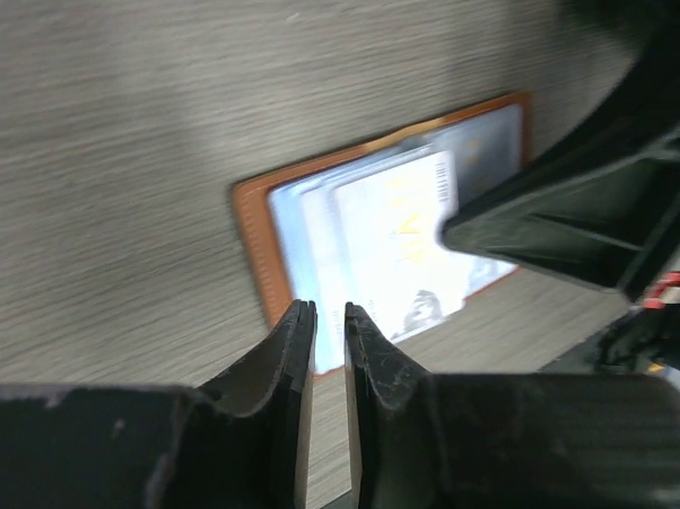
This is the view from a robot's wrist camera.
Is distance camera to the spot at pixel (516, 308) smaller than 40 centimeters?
Yes
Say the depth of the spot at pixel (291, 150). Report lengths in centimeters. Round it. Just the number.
17
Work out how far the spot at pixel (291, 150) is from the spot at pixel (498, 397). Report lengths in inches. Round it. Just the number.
6
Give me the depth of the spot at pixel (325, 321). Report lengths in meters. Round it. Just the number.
0.20
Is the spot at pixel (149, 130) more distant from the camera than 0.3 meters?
No
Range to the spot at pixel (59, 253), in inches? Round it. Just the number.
6
